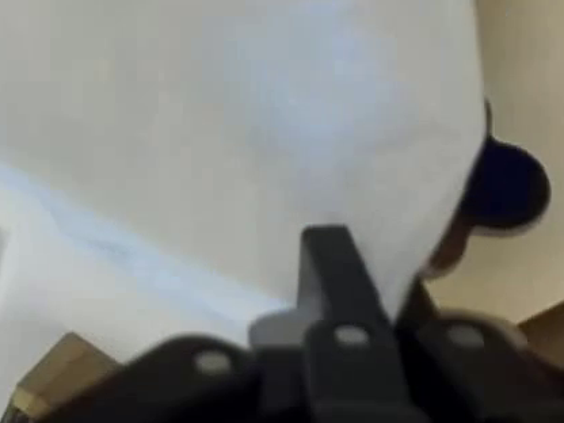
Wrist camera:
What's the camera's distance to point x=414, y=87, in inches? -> Along the camera's viewing axis, point x=414, y=87 is 6.3 inches out.
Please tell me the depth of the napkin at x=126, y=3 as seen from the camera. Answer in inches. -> Measured from the camera, the napkin at x=126, y=3 is 6.6 inches away.
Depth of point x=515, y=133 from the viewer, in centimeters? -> Seen from the camera, point x=515, y=133 lies at a depth of 19.0 centimeters.
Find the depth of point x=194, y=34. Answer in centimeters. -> Point x=194, y=34 has a depth from the camera of 16.6 centimeters.
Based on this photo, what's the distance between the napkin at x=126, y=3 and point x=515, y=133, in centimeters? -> The estimated distance from point x=515, y=133 to the napkin at x=126, y=3 is 7.6 centimeters.
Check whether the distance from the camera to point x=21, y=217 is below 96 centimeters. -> yep
